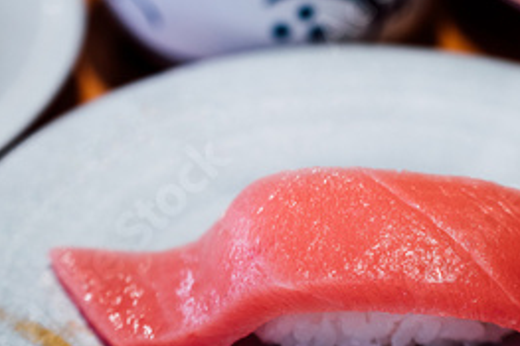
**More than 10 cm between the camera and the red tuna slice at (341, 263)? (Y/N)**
Y

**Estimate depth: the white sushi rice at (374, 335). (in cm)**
28.2 cm

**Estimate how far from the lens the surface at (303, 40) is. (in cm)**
34.2 cm

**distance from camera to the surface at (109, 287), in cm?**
28.2 cm

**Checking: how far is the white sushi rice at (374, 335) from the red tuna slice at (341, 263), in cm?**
1.8 cm

